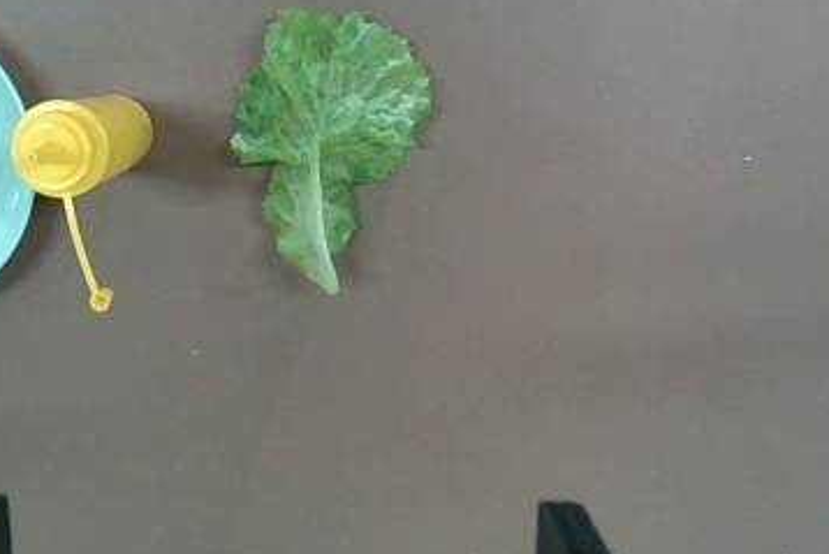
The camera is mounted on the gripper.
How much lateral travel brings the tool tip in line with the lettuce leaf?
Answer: Right by 0.7cm
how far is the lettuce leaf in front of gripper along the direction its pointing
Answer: 39.6cm
